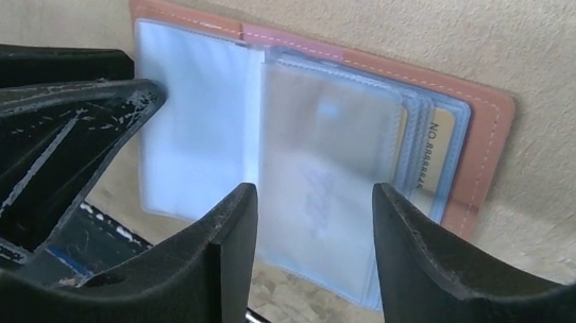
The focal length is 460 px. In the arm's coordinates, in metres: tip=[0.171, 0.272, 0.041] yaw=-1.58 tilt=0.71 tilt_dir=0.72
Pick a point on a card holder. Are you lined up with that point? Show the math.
Card holder: pixel (302, 116)
Spot straight below the gripper: (348, 163)
Gap right in the image ≈ -0.019 m
Gap up in the image ≈ 0.015 m
Image right, in the arm's axes = (cos(yaw), sin(yaw)) = (cos(-1.58), sin(-1.58)) = (-0.009, -1.000)
Image up, in the arm's axes = (-sin(yaw), cos(yaw)) = (1.000, -0.009)
Move = gap right · image right + gap up · image up = -0.019 · (-0.009, -1.000) + 0.015 · (1.000, -0.009) = (0.015, 0.019) m
Goal = tip + move = (0.171, 0.272) + (0.015, 0.019) = (0.186, 0.291) m
Distance to move = √(0.015² + 0.019²) = 0.024 m
Lined up (within 0.02 m)? 0.024 ≥ 0.02, so no
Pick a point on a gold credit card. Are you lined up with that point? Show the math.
Gold credit card: pixel (440, 131)
Spot straight below the gripper: (348, 163)
Gap right in the image ≈ 0.031 m
Gap up in the image ≈ 0.016 m
Image right, in the arm's axes = (cos(yaw), sin(yaw)) = (cos(-1.58), sin(-1.58)) = (-0.009, -1.000)
Image up, in the arm's axes = (-sin(yaw), cos(yaw)) = (1.000, -0.009)
Move = gap right · image right + gap up · image up = 0.031 · (-0.009, -1.000) + 0.016 · (1.000, -0.009) = (0.016, -0.031) m
Goal = tip + move = (0.171, 0.272) + (0.016, -0.031) = (0.187, 0.241) m
Distance to move = √(0.016² + (-0.031)²) = 0.035 m
Lined up (within 0.02 m)? 0.035 ≥ 0.02, so no
